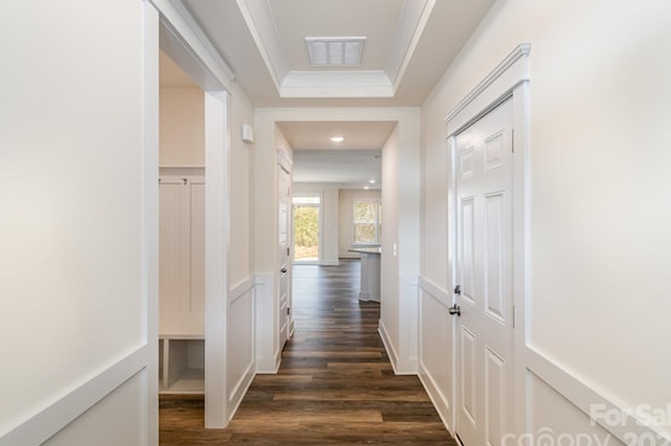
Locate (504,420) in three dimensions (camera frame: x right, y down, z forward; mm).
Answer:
(802, 937, 1647)

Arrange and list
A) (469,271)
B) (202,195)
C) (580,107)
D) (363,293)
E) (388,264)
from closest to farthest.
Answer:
(580,107), (469,271), (202,195), (388,264), (363,293)

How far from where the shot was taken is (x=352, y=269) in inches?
404

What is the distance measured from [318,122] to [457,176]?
152cm

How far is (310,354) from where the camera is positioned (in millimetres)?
3673

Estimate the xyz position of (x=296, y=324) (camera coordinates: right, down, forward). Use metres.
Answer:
(-0.54, 1.43, 4.78)

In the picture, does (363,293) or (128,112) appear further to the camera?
(363,293)

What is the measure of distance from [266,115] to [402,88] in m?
1.27

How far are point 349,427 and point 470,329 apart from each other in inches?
43.5

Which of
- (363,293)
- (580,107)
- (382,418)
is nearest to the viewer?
(580,107)

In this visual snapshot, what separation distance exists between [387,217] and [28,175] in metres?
3.39

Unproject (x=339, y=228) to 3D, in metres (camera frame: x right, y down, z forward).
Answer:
(0.12, 0.18, 12.05)

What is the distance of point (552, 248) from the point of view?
1.25m

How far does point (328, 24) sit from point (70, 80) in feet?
5.51

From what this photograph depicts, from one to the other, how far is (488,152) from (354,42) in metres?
1.30

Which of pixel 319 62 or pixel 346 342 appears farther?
pixel 346 342

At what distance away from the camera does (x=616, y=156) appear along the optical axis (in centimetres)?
97

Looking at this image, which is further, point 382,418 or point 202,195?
point 202,195

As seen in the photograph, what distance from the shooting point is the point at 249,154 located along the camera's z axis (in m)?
2.99

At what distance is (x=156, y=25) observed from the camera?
4.59ft

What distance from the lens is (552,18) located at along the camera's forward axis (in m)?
1.23

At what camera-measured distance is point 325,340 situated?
13.6 ft

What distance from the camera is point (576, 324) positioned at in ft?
3.74
